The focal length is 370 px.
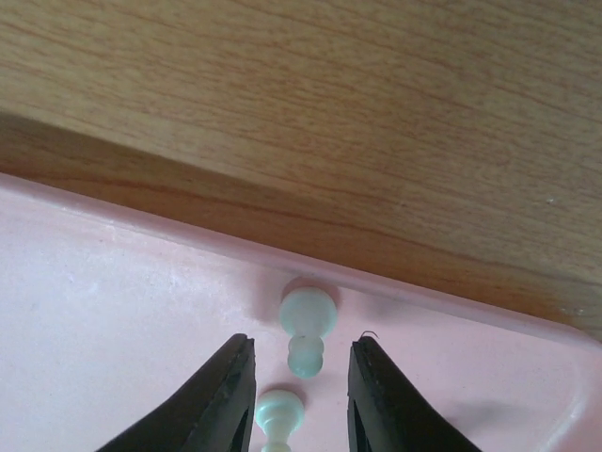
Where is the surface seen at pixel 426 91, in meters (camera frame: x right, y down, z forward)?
(0.028, -0.030, 0.083)

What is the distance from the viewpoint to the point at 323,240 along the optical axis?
0.322 ft

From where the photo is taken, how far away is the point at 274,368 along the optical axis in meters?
0.113

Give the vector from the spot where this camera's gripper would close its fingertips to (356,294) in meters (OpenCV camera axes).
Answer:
(0.014, -0.015, 0.006)

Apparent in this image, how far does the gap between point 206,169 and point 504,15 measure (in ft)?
0.244

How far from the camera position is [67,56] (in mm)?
81

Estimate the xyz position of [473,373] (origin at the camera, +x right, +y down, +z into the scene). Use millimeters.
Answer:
(53, 46, 112)

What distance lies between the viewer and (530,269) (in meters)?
0.101

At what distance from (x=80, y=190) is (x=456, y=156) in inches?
3.73

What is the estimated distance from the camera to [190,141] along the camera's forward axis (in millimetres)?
88

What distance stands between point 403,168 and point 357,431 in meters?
0.061

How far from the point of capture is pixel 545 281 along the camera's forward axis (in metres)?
0.102

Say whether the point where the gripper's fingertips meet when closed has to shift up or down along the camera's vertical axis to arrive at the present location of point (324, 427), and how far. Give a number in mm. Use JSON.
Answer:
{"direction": "down", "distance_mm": 34}

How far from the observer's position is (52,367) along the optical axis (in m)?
0.113

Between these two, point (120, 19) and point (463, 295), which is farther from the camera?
point (463, 295)

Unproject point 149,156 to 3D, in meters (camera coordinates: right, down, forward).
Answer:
(-0.037, -0.017, 0.090)

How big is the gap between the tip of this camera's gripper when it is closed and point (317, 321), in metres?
0.009

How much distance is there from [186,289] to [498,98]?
91 mm

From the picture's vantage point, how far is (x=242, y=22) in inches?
3.07

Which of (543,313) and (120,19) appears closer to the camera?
(120,19)

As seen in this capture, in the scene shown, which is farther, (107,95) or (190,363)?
(190,363)

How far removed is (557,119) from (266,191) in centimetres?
7.1

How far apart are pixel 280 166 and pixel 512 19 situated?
0.194ft

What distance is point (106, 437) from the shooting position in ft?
0.413

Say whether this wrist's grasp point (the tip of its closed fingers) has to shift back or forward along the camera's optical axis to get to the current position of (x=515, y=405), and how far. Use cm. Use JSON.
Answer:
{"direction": "forward", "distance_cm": 2.2}
